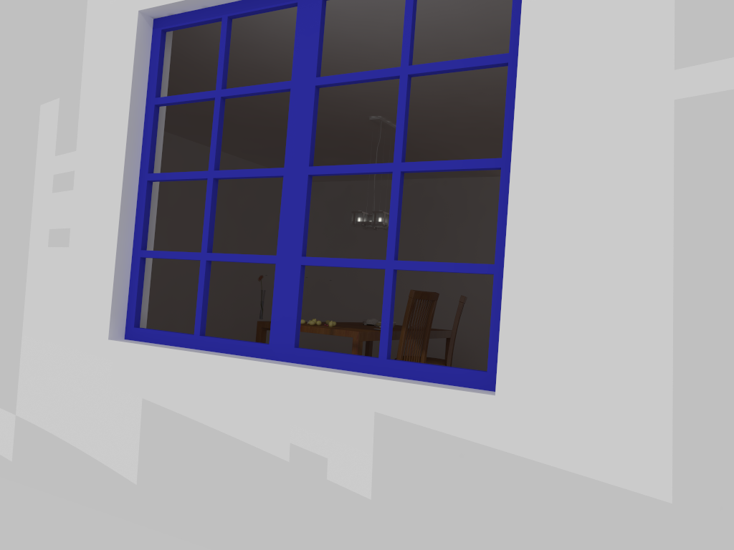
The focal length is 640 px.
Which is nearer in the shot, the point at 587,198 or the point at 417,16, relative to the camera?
the point at 587,198

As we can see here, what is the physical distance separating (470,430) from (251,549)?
952 millimetres

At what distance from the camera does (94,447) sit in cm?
270

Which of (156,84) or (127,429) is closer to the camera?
(127,429)

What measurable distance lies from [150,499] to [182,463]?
229 millimetres

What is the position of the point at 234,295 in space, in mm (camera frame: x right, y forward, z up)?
(-1543, 7415, -238)

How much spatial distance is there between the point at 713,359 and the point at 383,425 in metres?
0.97

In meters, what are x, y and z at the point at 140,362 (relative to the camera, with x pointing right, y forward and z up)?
(-0.93, 2.60, -0.36)

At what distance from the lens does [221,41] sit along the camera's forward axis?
2.62 m

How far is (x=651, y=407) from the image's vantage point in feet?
5.47

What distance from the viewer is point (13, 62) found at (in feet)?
10.5

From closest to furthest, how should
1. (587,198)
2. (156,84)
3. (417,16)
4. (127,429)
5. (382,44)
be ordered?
(587,198), (127,429), (156,84), (417,16), (382,44)

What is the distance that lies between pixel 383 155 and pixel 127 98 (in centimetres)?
415

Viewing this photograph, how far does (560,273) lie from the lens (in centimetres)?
181

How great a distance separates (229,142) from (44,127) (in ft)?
12.0

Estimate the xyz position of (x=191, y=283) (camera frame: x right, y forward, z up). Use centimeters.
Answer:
(-188, 680, -10)

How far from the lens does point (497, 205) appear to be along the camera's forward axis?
7.31 m

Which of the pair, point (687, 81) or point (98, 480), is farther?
point (98, 480)

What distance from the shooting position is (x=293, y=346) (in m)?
2.34

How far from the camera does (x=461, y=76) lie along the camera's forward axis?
4.25m

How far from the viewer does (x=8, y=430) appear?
3.00 m

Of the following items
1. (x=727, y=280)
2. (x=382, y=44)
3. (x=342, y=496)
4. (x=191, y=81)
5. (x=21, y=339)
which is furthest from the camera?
(x=191, y=81)

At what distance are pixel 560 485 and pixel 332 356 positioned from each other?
2.85 feet
